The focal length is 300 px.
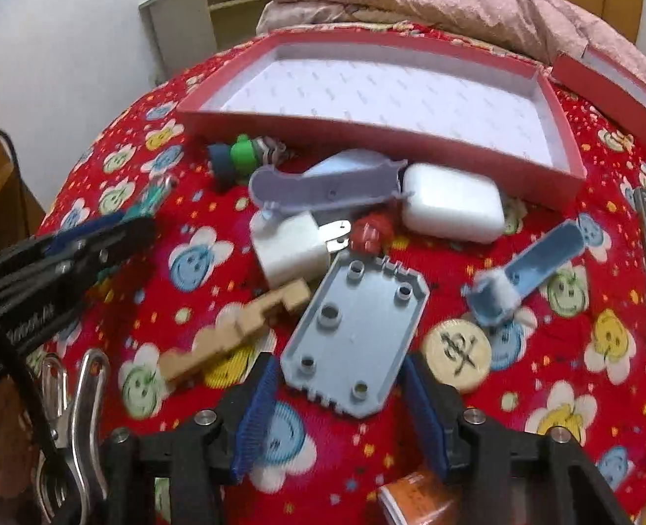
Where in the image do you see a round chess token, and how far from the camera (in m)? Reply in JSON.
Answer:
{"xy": [457, 352], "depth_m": 0.108}

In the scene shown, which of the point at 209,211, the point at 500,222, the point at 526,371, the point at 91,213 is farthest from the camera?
the point at 91,213

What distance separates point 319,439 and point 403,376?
0.138 feet

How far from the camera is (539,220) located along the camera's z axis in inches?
5.75

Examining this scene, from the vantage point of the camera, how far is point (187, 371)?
0.118 metres

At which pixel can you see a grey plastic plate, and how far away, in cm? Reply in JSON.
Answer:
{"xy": [356, 335], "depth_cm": 12.0}

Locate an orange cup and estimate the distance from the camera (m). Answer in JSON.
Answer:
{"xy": [416, 507], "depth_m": 0.062}

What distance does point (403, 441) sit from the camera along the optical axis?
101 millimetres

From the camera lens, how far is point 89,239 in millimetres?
106

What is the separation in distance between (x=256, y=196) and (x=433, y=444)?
0.360 ft

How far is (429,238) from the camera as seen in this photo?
0.147 m

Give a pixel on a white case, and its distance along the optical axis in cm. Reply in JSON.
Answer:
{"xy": [449, 201], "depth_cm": 13.6}

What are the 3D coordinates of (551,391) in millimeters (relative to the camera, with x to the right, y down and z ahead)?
(103, 57, 99)

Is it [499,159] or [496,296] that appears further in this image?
[499,159]

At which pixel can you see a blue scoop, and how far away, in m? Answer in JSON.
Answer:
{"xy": [524, 275], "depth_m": 0.123}

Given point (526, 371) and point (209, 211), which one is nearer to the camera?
point (526, 371)

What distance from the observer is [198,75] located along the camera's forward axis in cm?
31.5

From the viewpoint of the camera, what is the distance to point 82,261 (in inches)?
3.74

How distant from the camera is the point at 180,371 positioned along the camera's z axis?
116 mm

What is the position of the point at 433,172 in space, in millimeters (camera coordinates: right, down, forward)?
(57, -48, 146)

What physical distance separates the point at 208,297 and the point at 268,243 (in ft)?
0.154

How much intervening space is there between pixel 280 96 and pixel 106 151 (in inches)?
7.63

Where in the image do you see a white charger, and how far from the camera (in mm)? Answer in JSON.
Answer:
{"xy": [292, 245], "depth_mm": 126}
